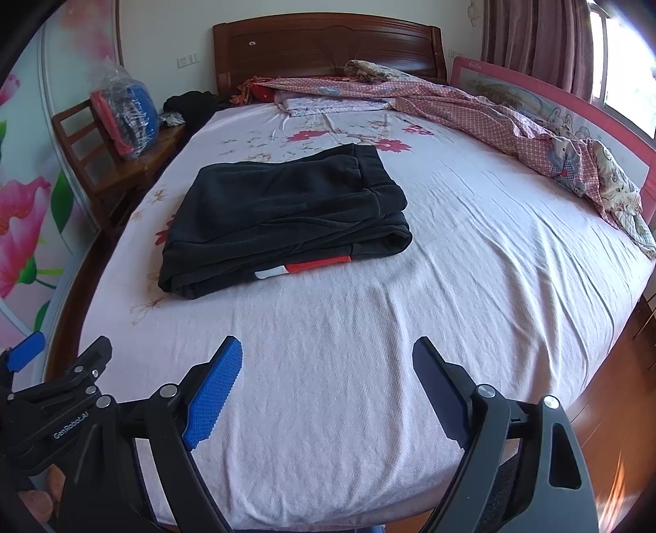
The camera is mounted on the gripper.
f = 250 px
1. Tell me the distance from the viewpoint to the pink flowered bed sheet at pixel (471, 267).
Estimated at 28.4 cm.
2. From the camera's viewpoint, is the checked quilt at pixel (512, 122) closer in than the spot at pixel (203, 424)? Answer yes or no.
no
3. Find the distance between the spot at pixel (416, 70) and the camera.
Roughly 143.3 cm from the viewpoint.
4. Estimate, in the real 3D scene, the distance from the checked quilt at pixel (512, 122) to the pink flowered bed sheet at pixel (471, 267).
It's about 69.6 cm.
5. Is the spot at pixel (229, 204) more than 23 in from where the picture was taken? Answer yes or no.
no
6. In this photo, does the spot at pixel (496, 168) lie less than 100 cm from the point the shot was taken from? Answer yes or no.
yes
